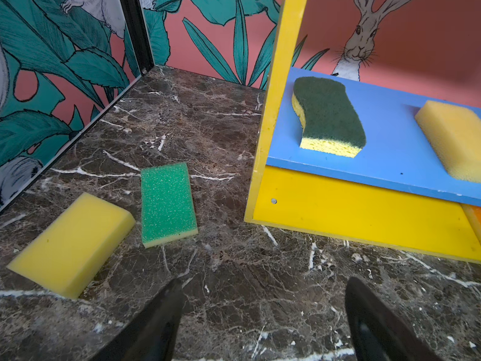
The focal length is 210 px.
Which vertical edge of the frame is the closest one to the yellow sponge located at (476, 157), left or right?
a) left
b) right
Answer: b) right
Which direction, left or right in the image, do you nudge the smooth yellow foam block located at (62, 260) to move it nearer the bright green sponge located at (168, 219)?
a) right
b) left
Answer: a) right
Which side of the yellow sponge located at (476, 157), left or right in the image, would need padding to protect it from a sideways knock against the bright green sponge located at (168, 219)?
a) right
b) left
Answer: b) left
